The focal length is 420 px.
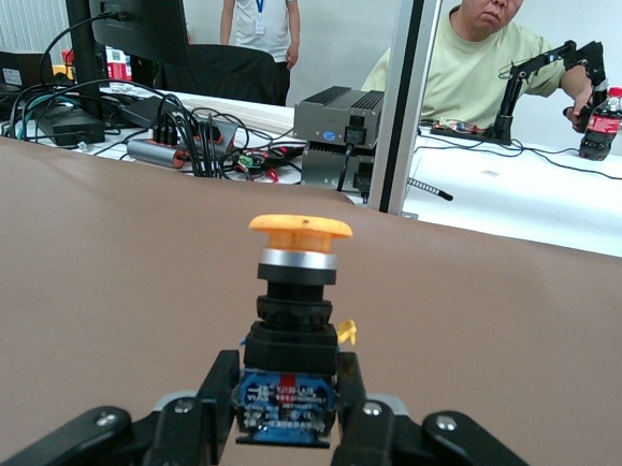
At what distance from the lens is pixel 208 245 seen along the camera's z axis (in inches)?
16.56

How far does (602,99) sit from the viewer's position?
927 millimetres

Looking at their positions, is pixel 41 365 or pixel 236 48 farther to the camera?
pixel 236 48

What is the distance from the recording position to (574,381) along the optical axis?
28.3cm

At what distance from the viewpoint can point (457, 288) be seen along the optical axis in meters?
0.380

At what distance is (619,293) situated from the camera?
1.296ft

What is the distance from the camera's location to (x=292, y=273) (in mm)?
135

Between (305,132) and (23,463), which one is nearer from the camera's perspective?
(23,463)

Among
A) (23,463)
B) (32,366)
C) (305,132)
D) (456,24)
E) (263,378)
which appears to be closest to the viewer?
(23,463)

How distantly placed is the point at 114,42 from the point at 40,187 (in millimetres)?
499

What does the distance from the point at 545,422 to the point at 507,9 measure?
1332mm

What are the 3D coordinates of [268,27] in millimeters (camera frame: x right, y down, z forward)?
(-235, -1123, 2267)

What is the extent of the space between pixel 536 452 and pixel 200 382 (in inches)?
7.88

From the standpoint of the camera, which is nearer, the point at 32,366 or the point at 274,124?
the point at 32,366

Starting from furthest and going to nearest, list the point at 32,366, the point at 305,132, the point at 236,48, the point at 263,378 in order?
the point at 236,48, the point at 305,132, the point at 32,366, the point at 263,378

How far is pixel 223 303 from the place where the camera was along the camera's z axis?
0.334m

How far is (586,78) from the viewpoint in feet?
4.189

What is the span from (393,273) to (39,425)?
0.289 m

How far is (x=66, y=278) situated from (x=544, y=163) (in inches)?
34.71

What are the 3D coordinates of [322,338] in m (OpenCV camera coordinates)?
(0.004, 0.034, 0.133)

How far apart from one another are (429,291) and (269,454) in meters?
0.211

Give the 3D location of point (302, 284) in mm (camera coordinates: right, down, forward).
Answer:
(-3, 17, 135)

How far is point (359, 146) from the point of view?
0.583 metres
